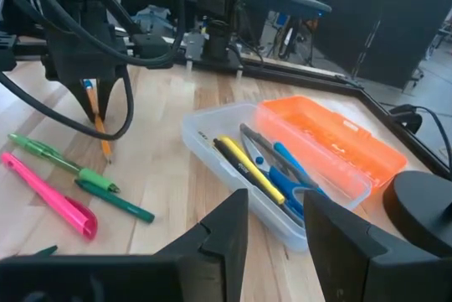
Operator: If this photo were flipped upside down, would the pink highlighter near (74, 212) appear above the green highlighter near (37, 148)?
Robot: yes
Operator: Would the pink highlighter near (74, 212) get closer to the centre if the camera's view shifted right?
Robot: no
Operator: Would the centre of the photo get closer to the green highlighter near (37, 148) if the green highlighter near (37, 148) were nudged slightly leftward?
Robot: no
